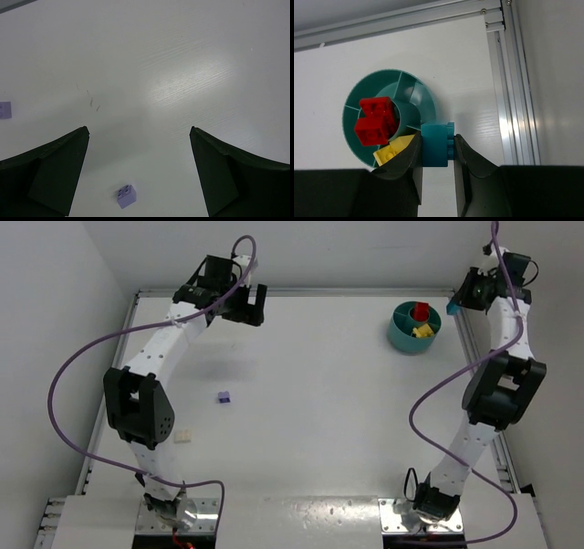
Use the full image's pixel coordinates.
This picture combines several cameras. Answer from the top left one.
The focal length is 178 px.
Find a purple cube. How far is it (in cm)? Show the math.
Pixel: (126, 196)
Opposite edges: (117, 201), (135, 190)
Size in pixels = √((135 − 117)² + (201 − 190)²) = 21 px
Actual size ≈ 4.0 cm
Depth = focal length × actual size / size in pixels = 178 × 4.0 / 21 = 33.9 cm
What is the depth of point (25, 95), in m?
0.336
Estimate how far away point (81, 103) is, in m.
0.344
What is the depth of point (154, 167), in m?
0.361
